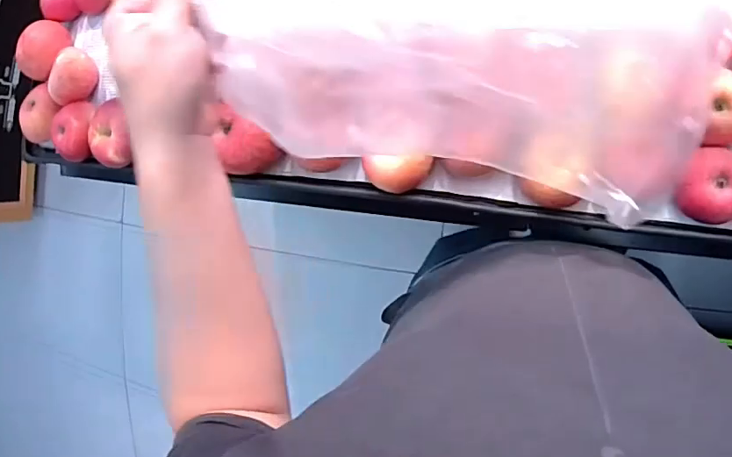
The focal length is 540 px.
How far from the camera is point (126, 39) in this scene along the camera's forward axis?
285 mm

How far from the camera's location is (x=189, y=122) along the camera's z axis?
316 millimetres

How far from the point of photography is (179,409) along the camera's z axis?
1.205ft

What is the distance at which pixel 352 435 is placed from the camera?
0.762 feet

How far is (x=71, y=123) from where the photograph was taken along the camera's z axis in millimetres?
646
